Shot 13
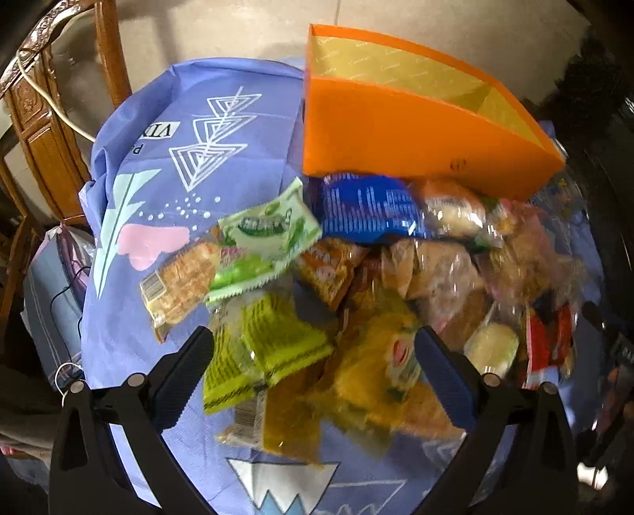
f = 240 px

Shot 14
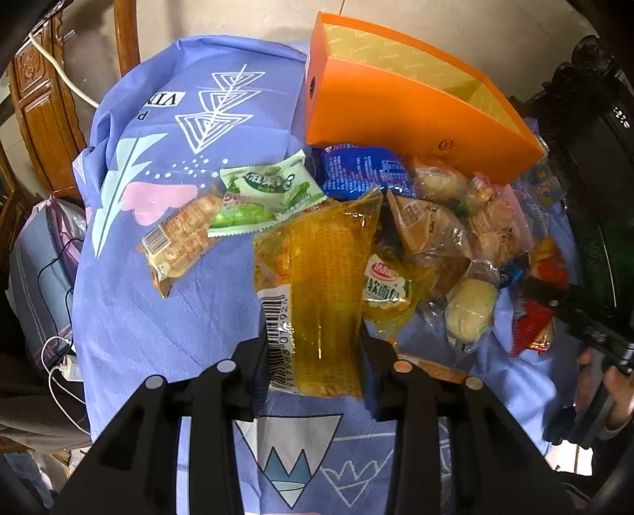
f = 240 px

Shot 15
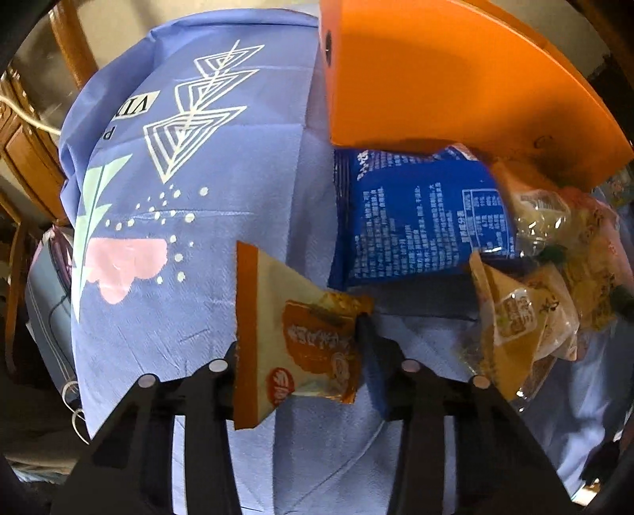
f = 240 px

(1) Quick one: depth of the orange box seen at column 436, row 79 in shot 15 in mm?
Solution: approximately 84mm
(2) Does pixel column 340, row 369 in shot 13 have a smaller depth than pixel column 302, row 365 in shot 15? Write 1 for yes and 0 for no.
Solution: 0
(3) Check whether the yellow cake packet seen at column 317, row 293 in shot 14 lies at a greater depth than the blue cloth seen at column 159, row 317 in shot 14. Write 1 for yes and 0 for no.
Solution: 0
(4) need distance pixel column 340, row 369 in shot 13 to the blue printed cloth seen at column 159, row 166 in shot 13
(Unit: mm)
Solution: approximately 288mm
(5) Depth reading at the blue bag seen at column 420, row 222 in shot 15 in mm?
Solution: approximately 106mm
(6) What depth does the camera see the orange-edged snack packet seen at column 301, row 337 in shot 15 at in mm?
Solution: approximately 88mm
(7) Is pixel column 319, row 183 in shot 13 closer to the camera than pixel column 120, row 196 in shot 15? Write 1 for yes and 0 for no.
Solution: 0
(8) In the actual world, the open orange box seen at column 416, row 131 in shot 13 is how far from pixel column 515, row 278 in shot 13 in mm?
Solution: approximately 161mm
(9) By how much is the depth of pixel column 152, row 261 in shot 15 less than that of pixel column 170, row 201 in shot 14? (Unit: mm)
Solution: 70mm
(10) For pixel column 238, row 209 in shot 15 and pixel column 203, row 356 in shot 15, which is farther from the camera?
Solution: pixel column 238, row 209 in shot 15
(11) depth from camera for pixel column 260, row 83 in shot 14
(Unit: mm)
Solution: approximately 283mm
